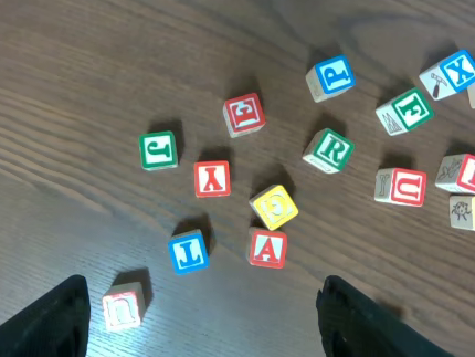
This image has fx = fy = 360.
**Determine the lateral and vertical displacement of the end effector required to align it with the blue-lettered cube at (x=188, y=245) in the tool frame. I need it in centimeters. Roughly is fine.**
left 1 cm, down 12 cm

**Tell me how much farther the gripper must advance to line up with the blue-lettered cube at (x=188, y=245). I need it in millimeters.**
178 mm

